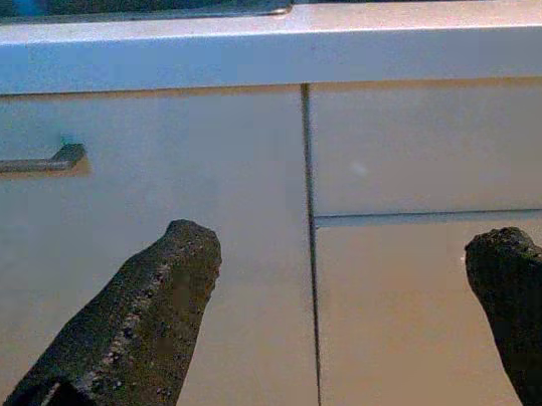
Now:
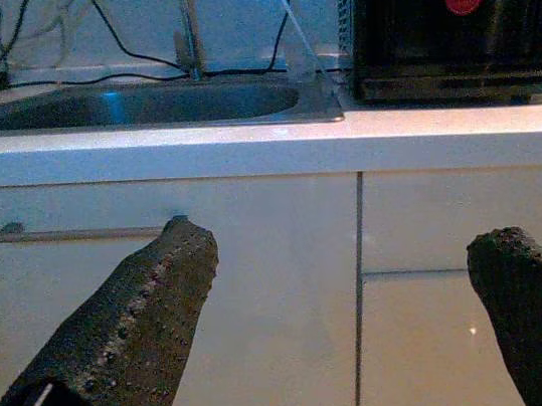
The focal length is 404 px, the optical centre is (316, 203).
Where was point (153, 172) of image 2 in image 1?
[19, 80]
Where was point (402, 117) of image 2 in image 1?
[371, 10]
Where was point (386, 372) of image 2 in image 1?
[349, 322]
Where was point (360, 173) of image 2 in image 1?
[305, 85]
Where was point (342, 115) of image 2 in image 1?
[290, 6]
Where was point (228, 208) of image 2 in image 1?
[135, 132]
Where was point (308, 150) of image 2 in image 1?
[231, 51]
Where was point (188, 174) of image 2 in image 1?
[69, 84]
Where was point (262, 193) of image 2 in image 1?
[177, 112]
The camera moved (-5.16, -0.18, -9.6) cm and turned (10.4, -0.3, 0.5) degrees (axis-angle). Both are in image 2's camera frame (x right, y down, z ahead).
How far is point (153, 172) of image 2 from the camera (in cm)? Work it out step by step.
Same point in image 1: (19, 80)
Lens distortion: small
Corrected for the turn = (19, 80) rotated by (-10.4, 0.3, -0.5) degrees = (32, 159)
Parallax in x = 32 − 153 = -121 px
Pixels from centre = 32 − 316 = -284 px
Depth = (focal length × move right − pixels from centre × move ahead) ÷ parallax = (404 × (-5.16) − (-284) × (-9.6)) ÷ (-121) = (-2084.64 − 2726.4) ÷ (-121) = -4811.04 ÷ (-121) = 39.8 cm
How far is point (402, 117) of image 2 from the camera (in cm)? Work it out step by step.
Same point in image 1: (371, 10)
Lens distortion: small
Corrected for the turn = (371, 10) rotated by (-10.4, 0.3, -0.5) degrees = (368, 93)
Parallax in x = 368 − 402 = -34 px
Pixels from centre = 368 − 316 = 52 px
Depth = (focal length × move right − pixels from centre × move ahead) ÷ parallax = (404 × (-5.16) − 52 × (-9.6)) ÷ (-34) = (-2084.64 − (-499.2)) ÷ (-34) = -1585.44 ÷ (-34) = 46.6 cm
